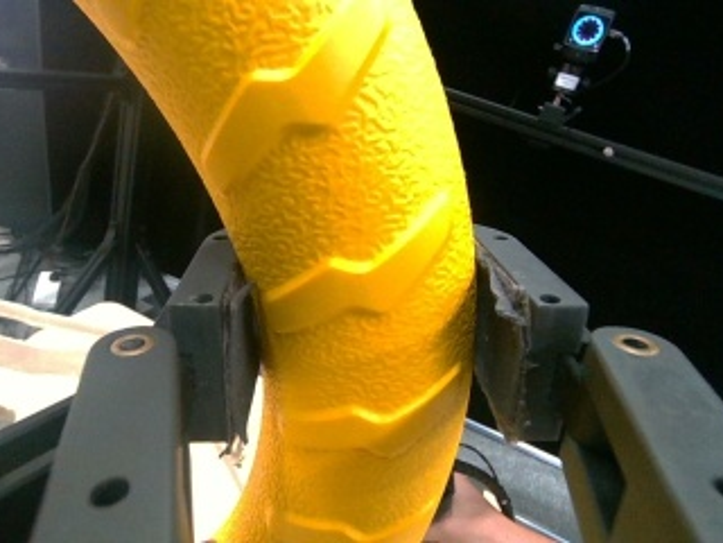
Can you estimate how far the spot at pixel (349, 433) is from the spot at pixel (527, 37), in millimetres? -> 1267
Depth estimate for the spot at pixel (690, 302), please. [millimetres] -> 1262
Farther one, the spot at pixel (674, 121) or the spot at pixel (41, 148)? -> spot at pixel (41, 148)
Estimate depth: the spot at pixel (527, 37). [millimetres] -> 1154
What's the straight distance from the spot at pixel (690, 302) over to the spot at pixel (382, 139), in millimetres? -> 1436
